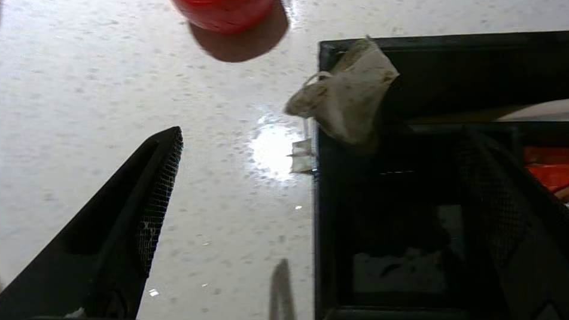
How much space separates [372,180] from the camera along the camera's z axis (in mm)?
221

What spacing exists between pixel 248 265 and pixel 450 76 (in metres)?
0.154

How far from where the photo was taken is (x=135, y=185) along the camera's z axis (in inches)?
3.65

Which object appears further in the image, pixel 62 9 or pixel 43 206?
pixel 62 9

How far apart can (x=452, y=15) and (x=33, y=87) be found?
1.001 ft

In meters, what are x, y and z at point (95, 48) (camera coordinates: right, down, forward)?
(-0.141, -0.083, 0.284)

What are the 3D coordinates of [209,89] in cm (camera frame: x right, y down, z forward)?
(-5.2, -4.8, 26.4)

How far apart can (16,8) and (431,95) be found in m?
0.323

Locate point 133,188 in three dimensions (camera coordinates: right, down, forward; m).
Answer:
(-0.037, 0.007, 0.095)

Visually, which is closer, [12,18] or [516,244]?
[516,244]

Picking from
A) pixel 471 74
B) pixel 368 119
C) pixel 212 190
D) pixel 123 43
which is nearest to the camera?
pixel 368 119

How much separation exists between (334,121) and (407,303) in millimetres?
122

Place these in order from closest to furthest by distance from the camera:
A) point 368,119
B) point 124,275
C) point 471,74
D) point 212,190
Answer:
point 124,275 → point 368,119 → point 471,74 → point 212,190

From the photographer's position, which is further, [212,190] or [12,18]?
[12,18]

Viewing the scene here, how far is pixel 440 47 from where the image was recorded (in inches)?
6.13

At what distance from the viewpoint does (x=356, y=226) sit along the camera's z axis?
0.721ft

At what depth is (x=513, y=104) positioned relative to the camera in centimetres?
18.3

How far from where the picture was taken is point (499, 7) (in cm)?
25.3

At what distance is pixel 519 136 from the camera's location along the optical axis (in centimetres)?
15.4

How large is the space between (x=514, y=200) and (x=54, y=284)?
9.9cm

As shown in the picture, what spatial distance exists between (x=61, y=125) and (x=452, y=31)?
27.9 centimetres

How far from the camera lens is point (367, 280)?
0.700 feet

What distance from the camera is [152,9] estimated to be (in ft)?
0.935
